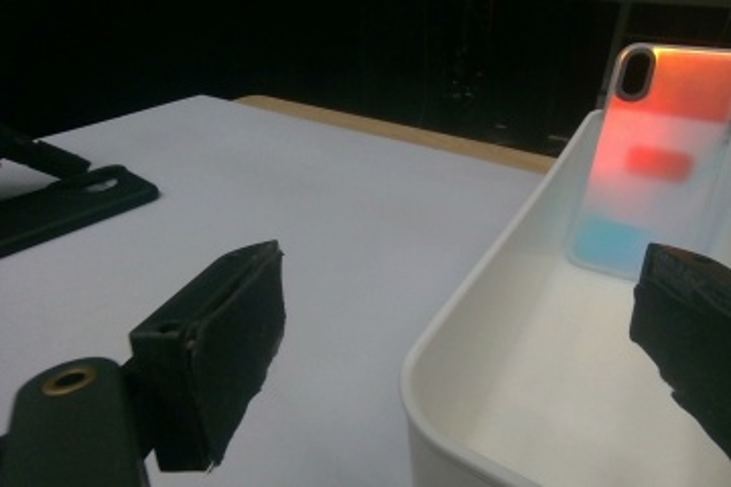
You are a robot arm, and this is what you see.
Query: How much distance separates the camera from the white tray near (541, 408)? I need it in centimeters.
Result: It's roughly 21.0 cm from the lens.
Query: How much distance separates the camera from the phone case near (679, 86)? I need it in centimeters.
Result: It's roughly 26.6 cm from the lens.
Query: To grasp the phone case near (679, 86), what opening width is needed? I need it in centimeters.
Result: Probably around 7.4 cm.
